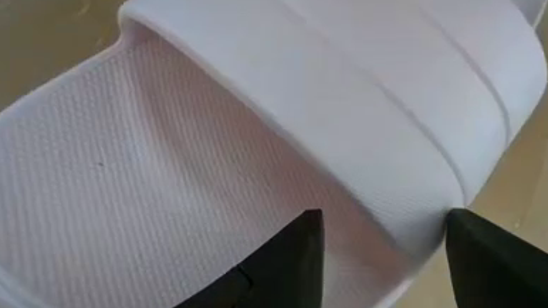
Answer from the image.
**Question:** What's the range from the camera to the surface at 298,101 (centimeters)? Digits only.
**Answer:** 9.6

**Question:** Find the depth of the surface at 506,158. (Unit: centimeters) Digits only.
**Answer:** 17.9

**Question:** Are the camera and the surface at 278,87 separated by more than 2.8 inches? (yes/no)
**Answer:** Yes

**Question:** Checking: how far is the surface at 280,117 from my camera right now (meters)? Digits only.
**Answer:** 0.094

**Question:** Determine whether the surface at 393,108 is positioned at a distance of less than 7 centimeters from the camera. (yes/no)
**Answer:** No

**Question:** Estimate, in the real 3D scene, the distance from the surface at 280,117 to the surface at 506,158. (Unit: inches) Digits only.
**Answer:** 5.0

